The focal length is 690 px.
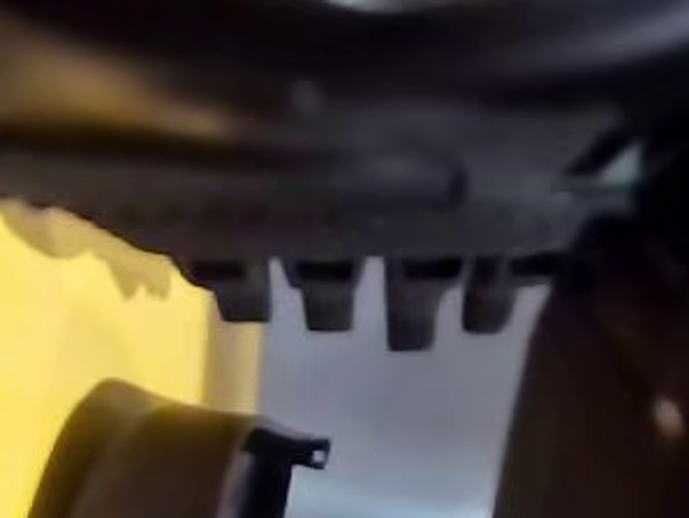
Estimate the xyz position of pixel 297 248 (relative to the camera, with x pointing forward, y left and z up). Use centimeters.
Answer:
(7.4, 0.5, 0.1)

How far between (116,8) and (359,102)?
16 mm

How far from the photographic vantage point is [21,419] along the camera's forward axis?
147mm

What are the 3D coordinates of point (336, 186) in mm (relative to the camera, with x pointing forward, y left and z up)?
(56, 1, 5)

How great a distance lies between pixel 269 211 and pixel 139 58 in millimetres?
17

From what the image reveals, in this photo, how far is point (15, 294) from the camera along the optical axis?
0.481ft

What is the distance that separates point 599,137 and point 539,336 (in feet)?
0.068

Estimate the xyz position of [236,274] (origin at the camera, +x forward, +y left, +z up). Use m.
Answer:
(0.099, 0.015, -0.002)

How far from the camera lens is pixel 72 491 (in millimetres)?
166

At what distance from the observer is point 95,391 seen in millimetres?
186

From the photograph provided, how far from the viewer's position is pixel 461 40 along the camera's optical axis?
0.155 feet

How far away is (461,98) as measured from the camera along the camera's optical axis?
0.160 feet

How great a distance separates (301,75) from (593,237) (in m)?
0.028

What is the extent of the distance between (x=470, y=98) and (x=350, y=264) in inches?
2.03

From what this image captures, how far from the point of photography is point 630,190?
2.23 inches

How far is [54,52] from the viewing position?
0.049 m

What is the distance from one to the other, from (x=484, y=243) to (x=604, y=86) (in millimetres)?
22

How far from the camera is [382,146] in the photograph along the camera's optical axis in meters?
0.052
